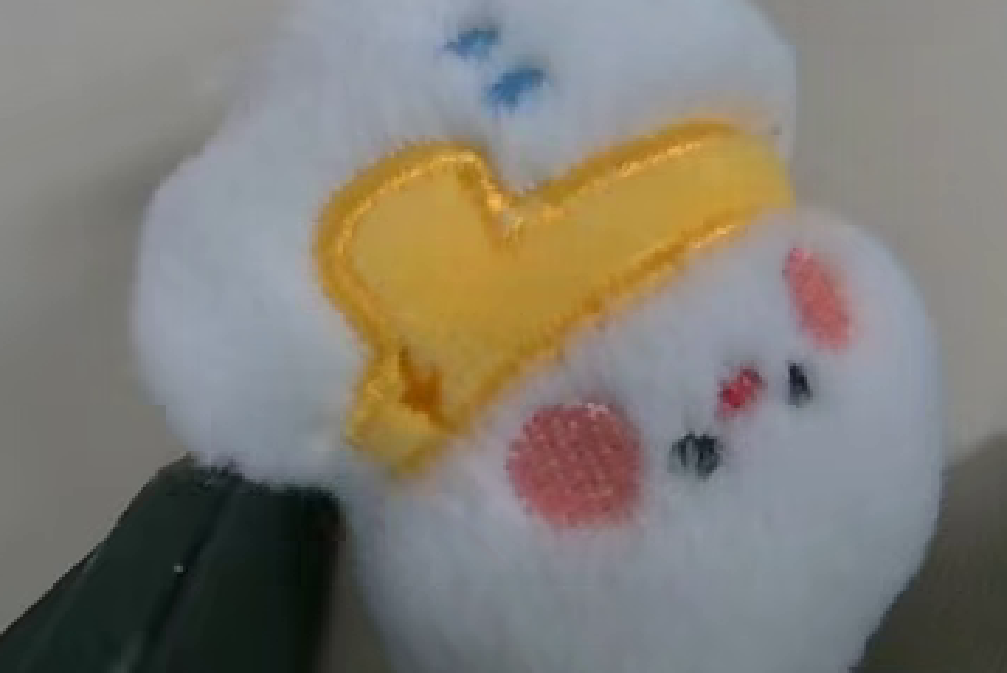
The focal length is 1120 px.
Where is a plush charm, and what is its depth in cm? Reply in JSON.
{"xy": [563, 364], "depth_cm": 7.7}
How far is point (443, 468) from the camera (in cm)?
7.7
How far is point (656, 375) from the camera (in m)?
0.077
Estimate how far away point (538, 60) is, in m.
0.084
